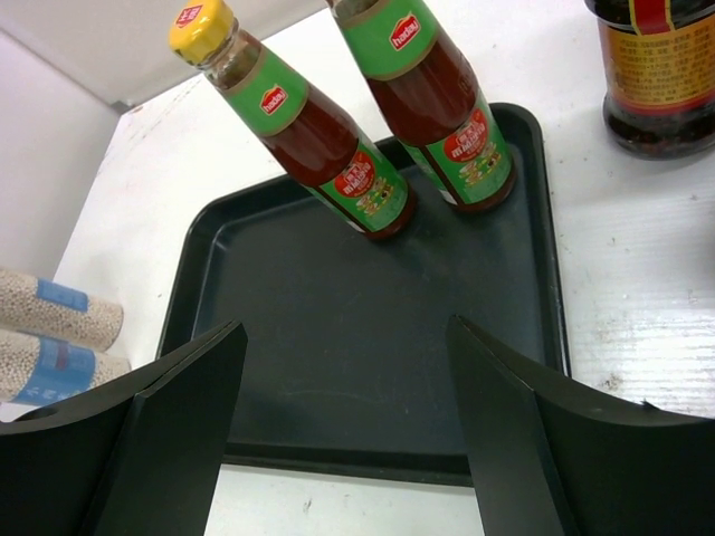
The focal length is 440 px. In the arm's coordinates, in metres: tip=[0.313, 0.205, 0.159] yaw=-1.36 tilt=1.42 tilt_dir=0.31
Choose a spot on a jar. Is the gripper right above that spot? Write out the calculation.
Jar: at (656, 41)
Spot straight below the gripper: (484, 405)
Gap right in the picture ~ 0.125 m
Gap up in the picture ~ 0.115 m
Picture right, in the arm's axes = (cos(yaw), sin(yaw)) = (cos(-1.36), sin(-1.36)) = (0.209, -0.978)
Picture up, in the arm's axes = (-sin(yaw), cos(yaw)) = (0.978, 0.209)
Move = gap right * picture right + gap up * picture up = 0.125 * (0.209, -0.978) + 0.115 * (0.978, 0.209) = (0.139, -0.098) m
Goal = tip + move = (0.313, 0.205) + (0.139, -0.098) = (0.452, 0.107) m
Length of the move = sqrt(0.139**2 + (-0.098)**2) = 0.170 m
Lined up (within 0.02 m)? 0.170 >= 0.02, so no
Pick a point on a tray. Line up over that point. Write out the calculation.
Tray: at (346, 395)
Spot straight below the gripper: (484, 405)
Gap right in the picture ~ -0.093 m
Gap up in the picture ~ 0.019 m
Picture right, in the arm's axes = (cos(yaw), sin(yaw)) = (cos(-1.36), sin(-1.36)) = (0.209, -0.978)
Picture up, in the arm's axes = (-sin(yaw), cos(yaw)) = (0.978, 0.209)
Move = gap right * picture right + gap up * picture up = -0.093 * (0.209, -0.978) + 0.019 * (0.978, 0.209) = (-0.001, 0.095) m
Goal = tip + move = (0.313, 0.205) + (-0.001, 0.095) = (0.312, 0.300) m
Length of the move = sqrt((-0.001)**2 + 0.095**2) = 0.095 m
Lined up before moving (within 0.02 m)? 0.095 >= 0.02, so no
